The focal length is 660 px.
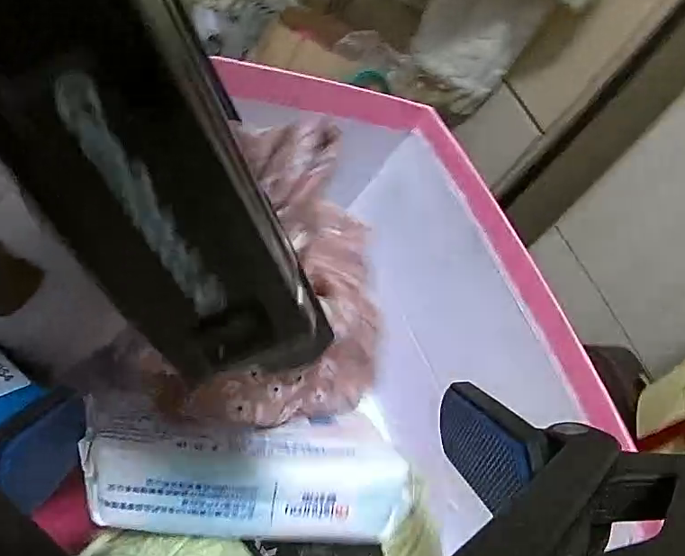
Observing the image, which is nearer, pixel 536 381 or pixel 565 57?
pixel 536 381

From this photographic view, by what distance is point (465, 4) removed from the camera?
1.08m

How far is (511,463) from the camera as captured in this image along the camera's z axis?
0.11 m

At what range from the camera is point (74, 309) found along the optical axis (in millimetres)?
183

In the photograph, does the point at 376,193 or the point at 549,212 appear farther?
the point at 549,212

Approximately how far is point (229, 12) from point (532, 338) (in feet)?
2.87

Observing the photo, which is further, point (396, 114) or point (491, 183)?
point (491, 183)

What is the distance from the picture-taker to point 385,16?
4.279 ft

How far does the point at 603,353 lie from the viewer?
2.677ft

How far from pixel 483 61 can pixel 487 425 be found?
1.12 metres

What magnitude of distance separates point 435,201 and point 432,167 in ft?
0.05

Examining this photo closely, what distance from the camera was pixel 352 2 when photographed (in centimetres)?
137.7

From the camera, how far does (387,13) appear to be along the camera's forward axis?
1.30 meters

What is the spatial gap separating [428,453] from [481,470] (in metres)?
0.18

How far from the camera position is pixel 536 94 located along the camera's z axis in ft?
3.73

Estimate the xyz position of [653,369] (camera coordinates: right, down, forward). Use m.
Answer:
(0.443, 0.131, 0.874)

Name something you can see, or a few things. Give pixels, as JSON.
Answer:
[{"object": "white tissue pack", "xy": [244, 485]}, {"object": "cloth", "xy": [334, 251]}]

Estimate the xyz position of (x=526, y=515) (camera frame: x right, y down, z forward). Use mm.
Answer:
(22, 28, 74)
